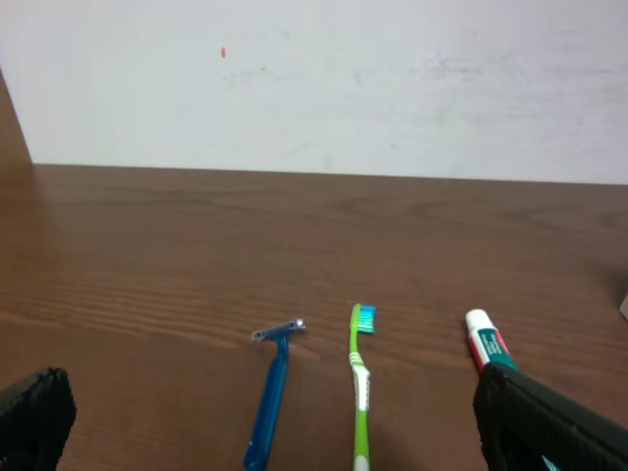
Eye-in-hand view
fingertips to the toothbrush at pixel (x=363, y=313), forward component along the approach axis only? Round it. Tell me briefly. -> The toothbrush at pixel (x=363, y=313): 21cm.
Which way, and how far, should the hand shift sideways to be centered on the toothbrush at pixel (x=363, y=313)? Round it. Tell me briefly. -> About 8cm to the right.
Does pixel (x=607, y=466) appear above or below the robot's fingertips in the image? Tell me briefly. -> Pixel (x=607, y=466) appears below the robot's fingertips in the image.
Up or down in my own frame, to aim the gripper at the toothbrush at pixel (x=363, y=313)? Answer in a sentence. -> Move the gripper down.
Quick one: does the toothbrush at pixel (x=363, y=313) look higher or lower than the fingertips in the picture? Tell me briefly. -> In the picture, the toothbrush at pixel (x=363, y=313) appears higher than the fingertips.
